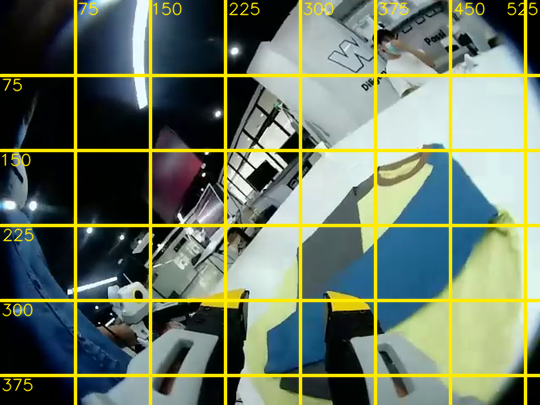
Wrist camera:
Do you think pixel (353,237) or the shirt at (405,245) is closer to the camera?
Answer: The shirt at (405,245)
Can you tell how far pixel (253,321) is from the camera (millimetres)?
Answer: 288 mm
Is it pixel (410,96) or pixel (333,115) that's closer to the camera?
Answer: Pixel (410,96)
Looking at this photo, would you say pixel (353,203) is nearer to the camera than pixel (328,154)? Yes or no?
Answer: Yes
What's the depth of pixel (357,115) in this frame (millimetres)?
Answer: 2189 mm
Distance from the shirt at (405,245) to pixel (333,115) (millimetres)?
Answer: 2691 mm
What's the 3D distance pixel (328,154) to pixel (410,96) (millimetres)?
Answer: 623 mm
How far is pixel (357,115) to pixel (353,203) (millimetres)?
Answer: 2523 mm
